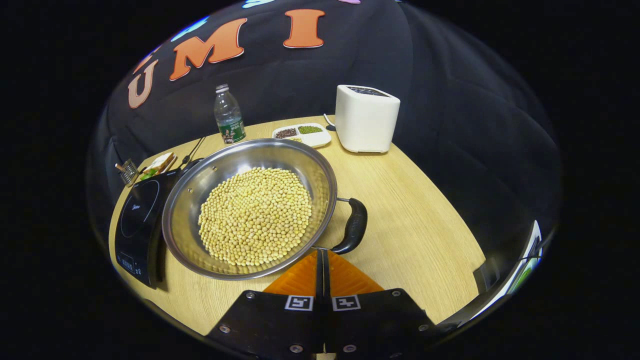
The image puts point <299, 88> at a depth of 0.547 meters.
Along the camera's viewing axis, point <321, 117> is 0.581 meters out.
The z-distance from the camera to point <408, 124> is 0.669 meters.
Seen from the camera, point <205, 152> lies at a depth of 0.411 meters.
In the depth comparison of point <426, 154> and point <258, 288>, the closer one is point <258, 288>.
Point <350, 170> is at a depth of 0.331 meters.
